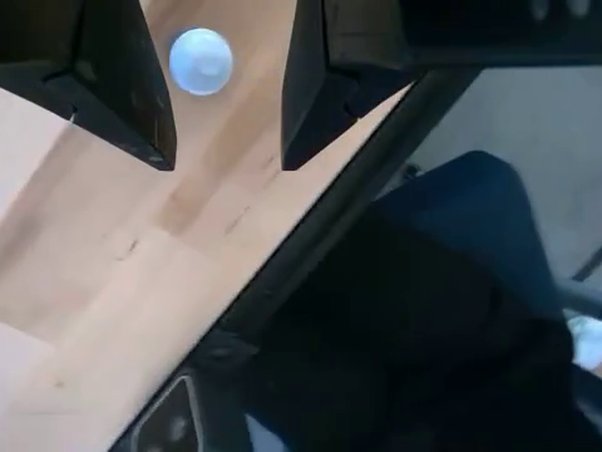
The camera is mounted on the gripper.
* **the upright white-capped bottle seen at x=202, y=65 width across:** 0.9 inches
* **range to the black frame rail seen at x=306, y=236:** 7.1 inches
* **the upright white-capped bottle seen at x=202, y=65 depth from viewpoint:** 5.7 inches
